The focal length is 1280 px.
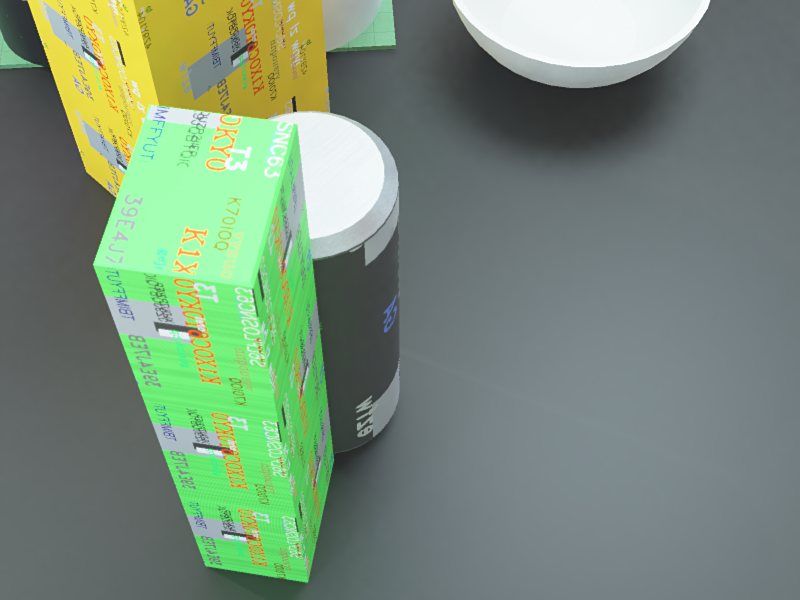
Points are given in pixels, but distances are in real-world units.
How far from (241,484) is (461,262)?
6.57 inches

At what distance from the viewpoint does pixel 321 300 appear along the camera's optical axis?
1.217 ft

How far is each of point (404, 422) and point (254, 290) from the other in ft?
0.66

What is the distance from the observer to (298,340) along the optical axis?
0.35 m

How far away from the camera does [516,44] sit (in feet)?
1.85

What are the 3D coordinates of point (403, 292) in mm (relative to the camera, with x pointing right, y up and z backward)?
(1, 3, -500)

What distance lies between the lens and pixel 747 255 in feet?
1.67

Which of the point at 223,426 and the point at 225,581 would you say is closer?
the point at 223,426

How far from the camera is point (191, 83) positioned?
0.43 metres

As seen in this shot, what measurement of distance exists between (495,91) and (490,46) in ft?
0.12

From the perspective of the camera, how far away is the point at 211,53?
425 millimetres

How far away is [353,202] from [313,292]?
2.8cm

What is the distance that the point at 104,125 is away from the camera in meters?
0.47

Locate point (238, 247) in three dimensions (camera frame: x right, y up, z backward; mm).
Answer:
(-36, 12, -282)

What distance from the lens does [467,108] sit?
0.55m

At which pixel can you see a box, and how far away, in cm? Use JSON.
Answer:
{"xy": [225, 331], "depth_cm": 29.6}

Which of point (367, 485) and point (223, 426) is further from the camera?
point (367, 485)
